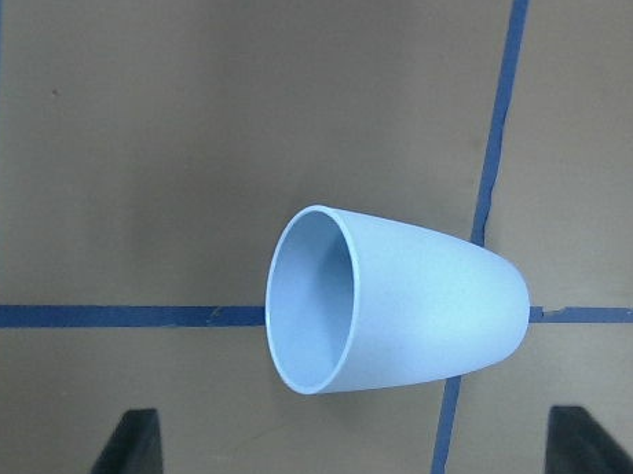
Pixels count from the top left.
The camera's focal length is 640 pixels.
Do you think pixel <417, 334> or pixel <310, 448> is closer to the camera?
pixel <417, 334>
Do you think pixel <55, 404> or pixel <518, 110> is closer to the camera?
pixel <55, 404>
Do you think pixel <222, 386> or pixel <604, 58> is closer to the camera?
pixel <222, 386>
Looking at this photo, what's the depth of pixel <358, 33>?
30.2 centimetres
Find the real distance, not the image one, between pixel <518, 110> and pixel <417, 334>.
15.2 centimetres
